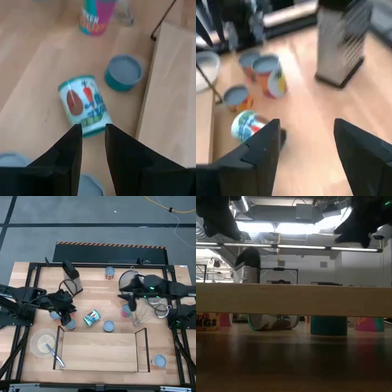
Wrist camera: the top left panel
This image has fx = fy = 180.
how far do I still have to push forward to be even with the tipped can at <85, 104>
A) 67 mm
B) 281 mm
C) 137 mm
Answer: C
